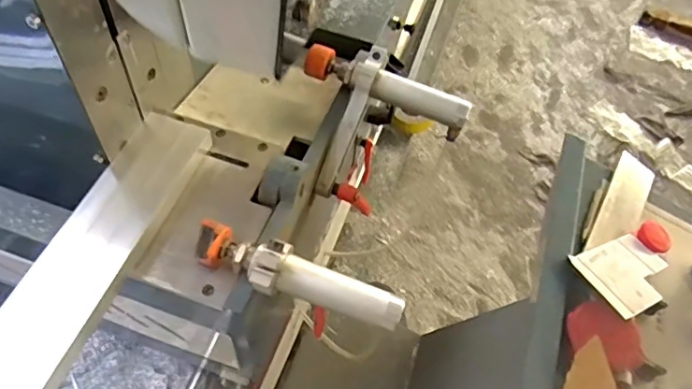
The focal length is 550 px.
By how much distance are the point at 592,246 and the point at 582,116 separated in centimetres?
143.6

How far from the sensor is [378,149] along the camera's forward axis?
1.479 meters

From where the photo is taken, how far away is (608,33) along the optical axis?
211.1 centimetres

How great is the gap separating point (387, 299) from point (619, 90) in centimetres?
176.9

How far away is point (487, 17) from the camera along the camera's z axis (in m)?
2.138

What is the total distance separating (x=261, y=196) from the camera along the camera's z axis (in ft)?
1.990

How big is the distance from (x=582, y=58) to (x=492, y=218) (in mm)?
796

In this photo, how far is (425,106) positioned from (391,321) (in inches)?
10.84

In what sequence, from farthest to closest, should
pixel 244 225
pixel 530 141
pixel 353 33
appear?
pixel 530 141
pixel 353 33
pixel 244 225

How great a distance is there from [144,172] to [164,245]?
0.297ft

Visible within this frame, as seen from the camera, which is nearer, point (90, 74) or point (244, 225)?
point (90, 74)

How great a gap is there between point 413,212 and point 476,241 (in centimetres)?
20.1

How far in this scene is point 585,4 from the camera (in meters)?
2.159

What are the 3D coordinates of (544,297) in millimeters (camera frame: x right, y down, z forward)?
(196, 102, 545)

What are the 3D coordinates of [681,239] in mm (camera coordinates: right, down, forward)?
(407, 55, 671)

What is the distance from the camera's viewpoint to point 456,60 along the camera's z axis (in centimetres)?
197.4

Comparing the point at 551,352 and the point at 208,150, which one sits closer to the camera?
the point at 551,352

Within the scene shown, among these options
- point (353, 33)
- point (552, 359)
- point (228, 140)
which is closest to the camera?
point (552, 359)

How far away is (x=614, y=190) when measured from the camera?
655mm

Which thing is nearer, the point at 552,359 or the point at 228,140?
the point at 552,359

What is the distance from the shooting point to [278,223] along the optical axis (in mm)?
602

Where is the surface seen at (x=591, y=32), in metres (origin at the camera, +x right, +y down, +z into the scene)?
(0.927, -0.613, 2.087)

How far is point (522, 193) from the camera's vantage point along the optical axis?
1.712 m
